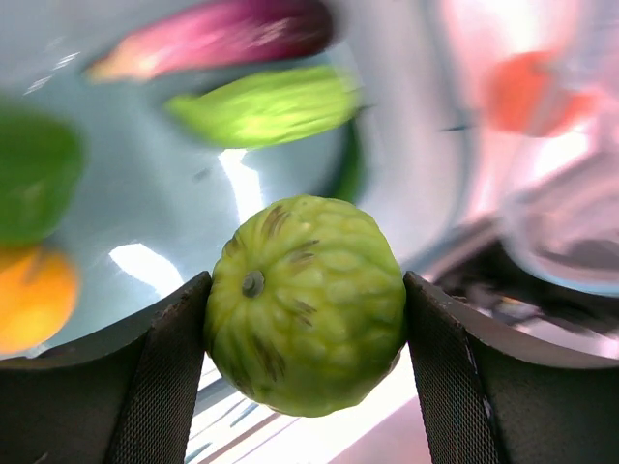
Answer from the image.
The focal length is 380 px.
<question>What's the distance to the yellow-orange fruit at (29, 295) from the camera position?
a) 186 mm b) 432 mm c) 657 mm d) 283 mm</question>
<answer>a) 186 mm</answer>
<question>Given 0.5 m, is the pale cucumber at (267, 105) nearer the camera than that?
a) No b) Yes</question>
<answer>b) Yes</answer>
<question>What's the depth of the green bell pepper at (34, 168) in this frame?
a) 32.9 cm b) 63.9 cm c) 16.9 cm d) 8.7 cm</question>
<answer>c) 16.9 cm</answer>
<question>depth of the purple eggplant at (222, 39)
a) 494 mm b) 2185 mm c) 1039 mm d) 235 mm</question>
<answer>d) 235 mm</answer>
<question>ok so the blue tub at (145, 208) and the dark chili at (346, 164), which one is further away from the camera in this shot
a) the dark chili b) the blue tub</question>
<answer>a) the dark chili</answer>
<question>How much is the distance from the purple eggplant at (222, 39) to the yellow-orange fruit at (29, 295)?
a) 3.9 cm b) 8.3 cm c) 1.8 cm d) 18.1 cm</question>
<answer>d) 18.1 cm</answer>
